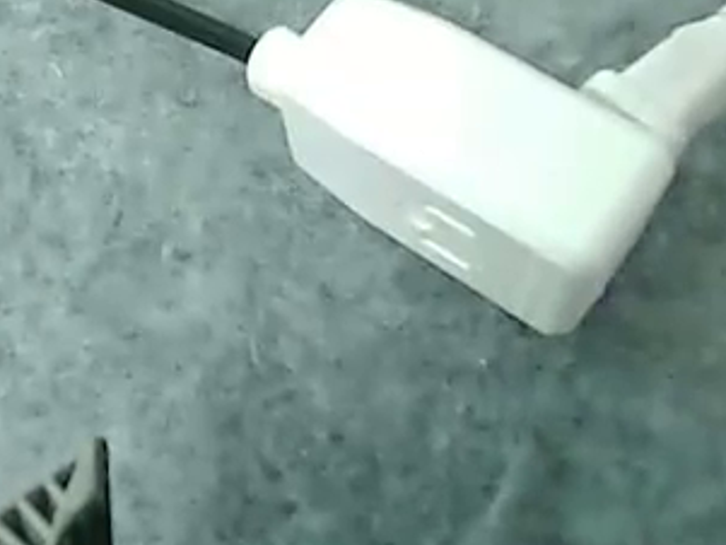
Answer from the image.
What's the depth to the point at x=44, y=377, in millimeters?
about 157 mm
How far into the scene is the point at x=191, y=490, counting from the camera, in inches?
about 6.0 in
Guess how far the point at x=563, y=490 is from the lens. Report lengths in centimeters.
about 15.0 cm
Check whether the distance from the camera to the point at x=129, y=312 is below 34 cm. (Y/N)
Y
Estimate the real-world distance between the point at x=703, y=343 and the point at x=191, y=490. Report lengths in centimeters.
about 7.3 cm
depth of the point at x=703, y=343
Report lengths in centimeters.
about 15.5 cm
